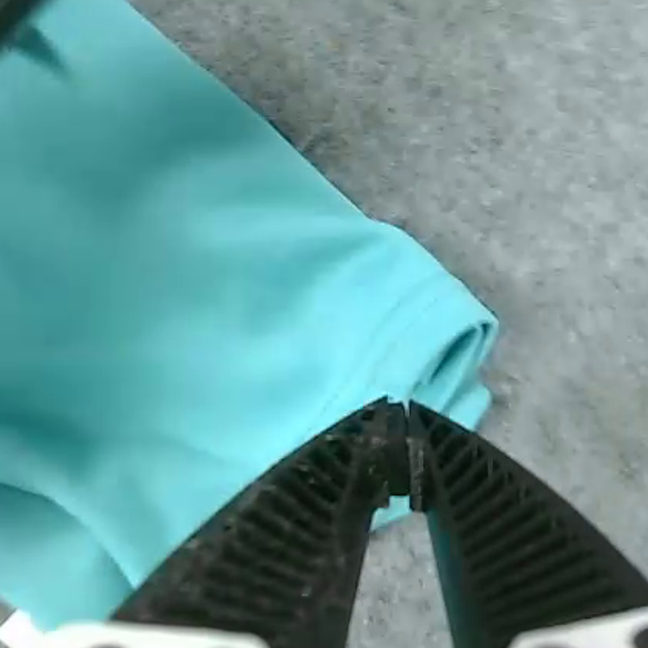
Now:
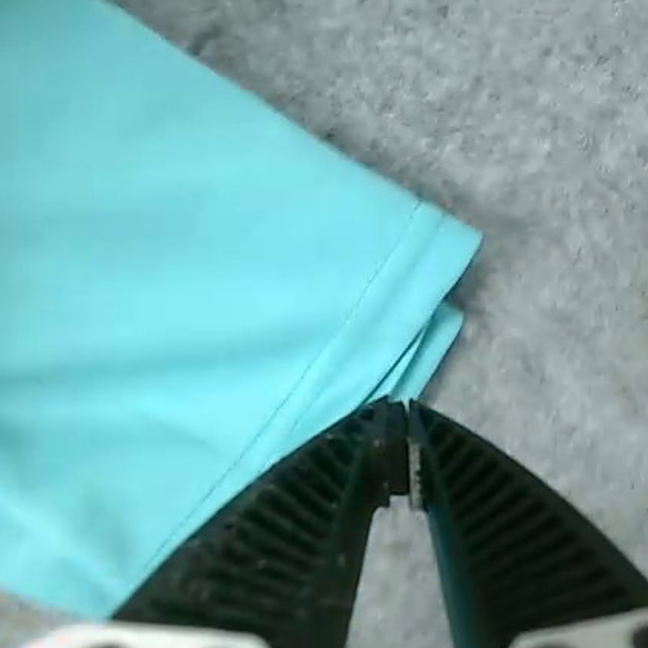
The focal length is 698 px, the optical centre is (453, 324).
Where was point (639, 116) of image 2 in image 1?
[634, 231]
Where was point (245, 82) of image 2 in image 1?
[342, 176]
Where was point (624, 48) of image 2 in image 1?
[623, 182]
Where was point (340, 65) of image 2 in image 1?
[418, 172]
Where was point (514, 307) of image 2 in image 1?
[537, 376]
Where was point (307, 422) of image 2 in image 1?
hidden
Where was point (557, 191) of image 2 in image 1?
[574, 283]
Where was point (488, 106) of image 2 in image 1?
[526, 214]
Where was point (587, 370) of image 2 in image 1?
[593, 435]
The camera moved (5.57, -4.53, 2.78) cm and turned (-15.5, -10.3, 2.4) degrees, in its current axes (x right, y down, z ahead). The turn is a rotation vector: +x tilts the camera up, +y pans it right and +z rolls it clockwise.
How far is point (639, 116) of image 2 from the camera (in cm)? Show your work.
Match in image 1: (634, 231)
Lens distortion: small
Corrected for the turn = (634, 231) rotated by (15.5, 10.3, -2.4) degrees = (789, 0)
Disparity in x = 789 - 639 = 150 px
Pixels from centre = 789 - 453 = 336 px
Depth = (focal length × move right - pixels from centre × move ahead) / disparity = (698 × 5.57 - 336 × 2.78) / 150 = (3887.86 - 934.08) / 150 = 2953.78 / 150 = 19.7 cm
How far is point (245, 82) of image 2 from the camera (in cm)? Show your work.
Match in image 1: (342, 176)
Lens distortion: small
Corrected for the turn = (342, 176) rotated by (15.5, 10.3, -2.4) degrees = (454, -33)
Disparity in x = 454 - 245 = 209 px
Pixels from centre = 454 - 453 = 1 px
Depth = (focal length × move right - pixels from centre × move ahead) / disparity = (698 × 5.57 - 1 × 2.78) / 209 = (3887.86 - 2.78) / 209 = 3885.08 / 209 = 18.6 cm
